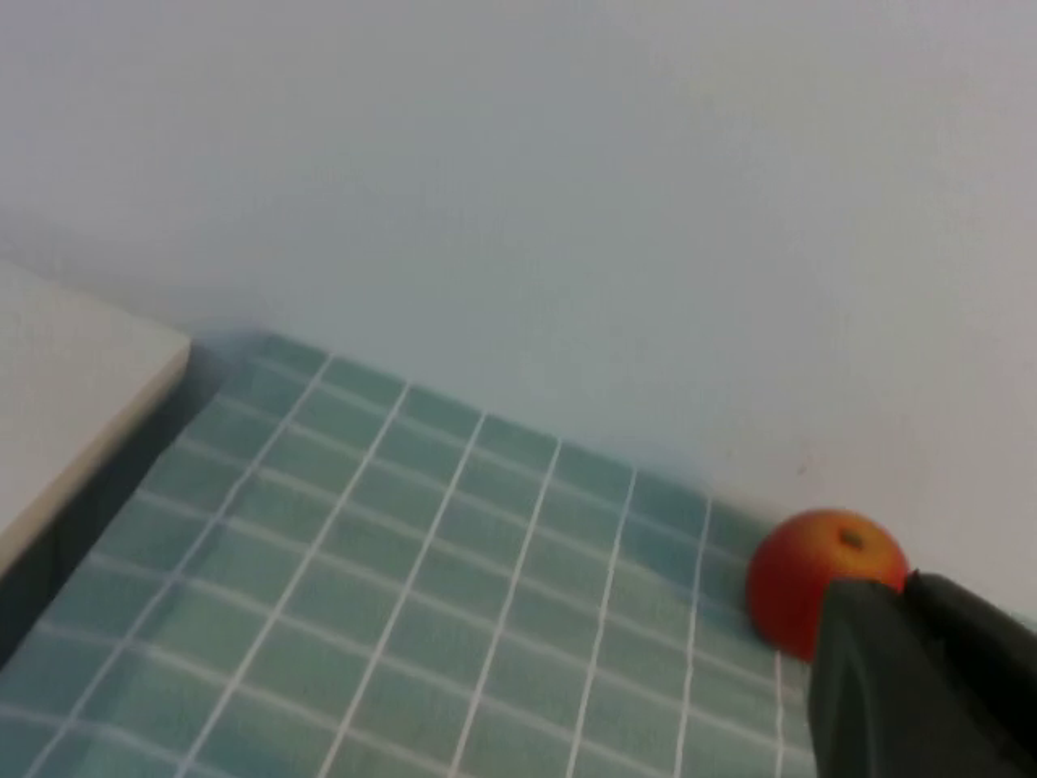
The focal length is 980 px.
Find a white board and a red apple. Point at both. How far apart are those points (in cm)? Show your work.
White board: at (67, 380), depth ≈ 52.4 cm
Red apple: at (806, 569), depth ≈ 49.9 cm
Gap in the image plane ≈ 39.5 cm
Depth gap = 52.4 − 49.9 = 2.5 cm
Total distance = √(gap in the image plane² + depth gap²) = √(39.5² + 2.5²) = 39.6 cm
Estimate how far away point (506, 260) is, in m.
0.551
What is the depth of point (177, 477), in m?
0.493
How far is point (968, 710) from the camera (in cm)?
8.5
